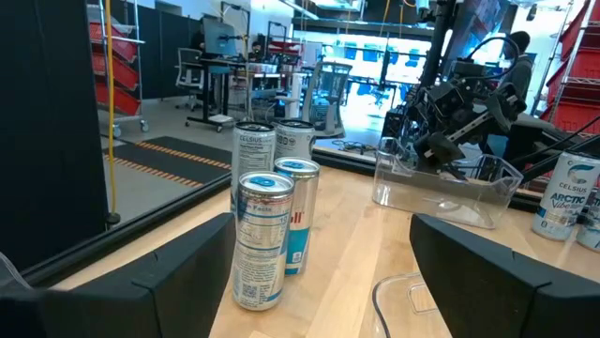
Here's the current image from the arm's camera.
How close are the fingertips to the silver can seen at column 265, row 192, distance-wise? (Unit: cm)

16.1 centimeters

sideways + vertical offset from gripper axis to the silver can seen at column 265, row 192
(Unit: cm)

left: 4.3 centimeters, down: 5.1 centimeters

